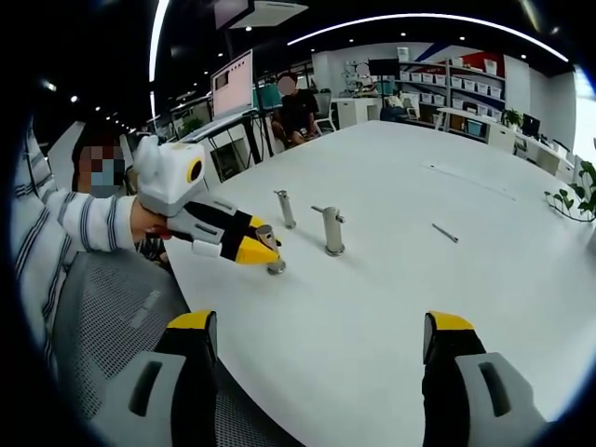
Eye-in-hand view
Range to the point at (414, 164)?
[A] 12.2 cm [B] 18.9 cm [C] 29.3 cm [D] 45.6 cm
D
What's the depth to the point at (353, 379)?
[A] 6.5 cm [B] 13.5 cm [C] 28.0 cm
B
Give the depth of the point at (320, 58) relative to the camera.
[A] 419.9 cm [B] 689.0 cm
A
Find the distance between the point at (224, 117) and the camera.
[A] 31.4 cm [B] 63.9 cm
B
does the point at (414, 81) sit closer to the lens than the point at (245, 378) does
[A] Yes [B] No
B
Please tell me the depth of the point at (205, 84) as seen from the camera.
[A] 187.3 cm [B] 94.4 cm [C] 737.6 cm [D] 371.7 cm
D
